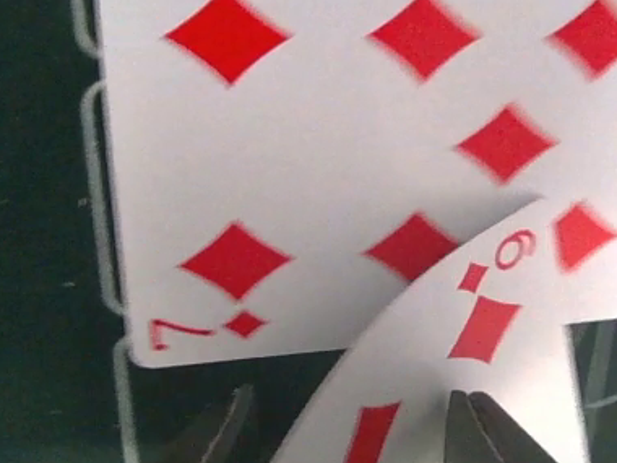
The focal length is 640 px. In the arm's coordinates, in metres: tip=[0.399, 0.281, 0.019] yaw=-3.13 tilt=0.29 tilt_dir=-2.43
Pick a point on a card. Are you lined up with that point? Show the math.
Card: at (346, 86)
Spot straight below the gripper: (352, 424)
Gap right in the image ~ 0.001 m
Gap up in the image ~ 0.050 m
Image right, in the arm's axes = (cos(yaw), sin(yaw)) = (cos(-3.13), sin(-3.13)) = (-1.000, -0.012)
Image up, in the arm's axes = (-sin(yaw), cos(yaw)) = (0.012, -1.000)
Move = gap right * image right + gap up * image up = 0.001 * (-1.000, -0.012) + 0.050 * (0.012, -1.000) = (0.000, -0.050) m
New position = tip + move = (0.399, 0.281) + (0.000, -0.050) = (0.399, 0.231) m
Length of the move = sqrt(0.000**2 + (-0.050)**2) = 0.050 m
Lined up (within 0.02 m)? 0.050 >= 0.02, so no
